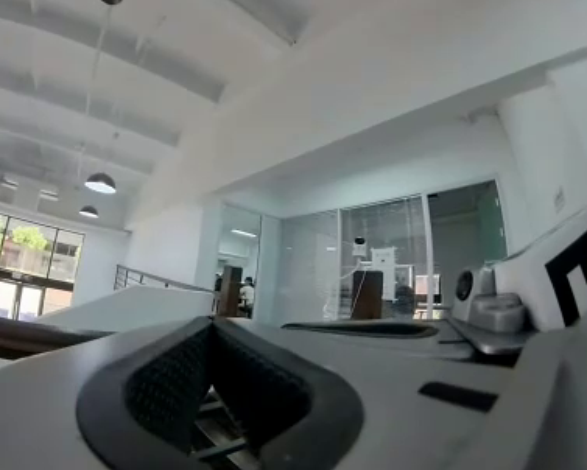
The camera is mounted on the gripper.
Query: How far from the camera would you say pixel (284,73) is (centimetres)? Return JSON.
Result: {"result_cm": 219.8}
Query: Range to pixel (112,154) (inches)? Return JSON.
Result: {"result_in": 147.9}
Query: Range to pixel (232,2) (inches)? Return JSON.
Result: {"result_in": 59.7}
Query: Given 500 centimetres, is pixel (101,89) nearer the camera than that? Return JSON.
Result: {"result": true}
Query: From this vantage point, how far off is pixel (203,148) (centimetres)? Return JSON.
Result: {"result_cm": 307.5}
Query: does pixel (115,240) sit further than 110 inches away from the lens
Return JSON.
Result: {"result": true}
